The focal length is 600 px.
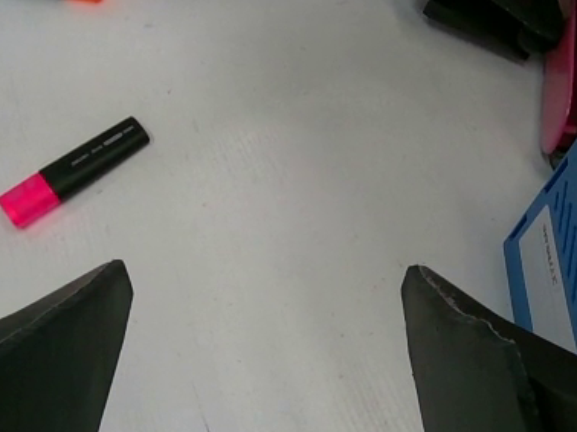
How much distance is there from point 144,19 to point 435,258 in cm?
28.7

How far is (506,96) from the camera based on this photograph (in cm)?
42.0

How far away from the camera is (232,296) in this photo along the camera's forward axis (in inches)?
14.43

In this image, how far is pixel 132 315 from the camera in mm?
364

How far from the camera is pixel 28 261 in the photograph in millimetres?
382

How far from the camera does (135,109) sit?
1.406ft

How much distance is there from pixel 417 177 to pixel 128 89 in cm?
21.6

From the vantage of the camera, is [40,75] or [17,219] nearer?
[17,219]

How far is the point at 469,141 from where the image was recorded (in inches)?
16.00

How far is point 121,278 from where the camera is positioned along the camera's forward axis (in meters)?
0.145

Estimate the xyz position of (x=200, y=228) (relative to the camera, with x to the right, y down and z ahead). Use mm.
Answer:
(-57, 8, 387)

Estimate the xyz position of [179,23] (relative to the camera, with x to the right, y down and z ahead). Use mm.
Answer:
(-84, -148, 460)

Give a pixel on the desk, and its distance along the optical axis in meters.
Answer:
(306, 144), 0.410 meters

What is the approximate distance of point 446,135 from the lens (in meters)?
0.409

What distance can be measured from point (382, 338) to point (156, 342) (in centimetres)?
13.4

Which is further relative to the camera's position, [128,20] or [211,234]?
[128,20]

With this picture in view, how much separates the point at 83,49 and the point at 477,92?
0.294 meters

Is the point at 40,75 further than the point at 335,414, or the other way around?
the point at 40,75
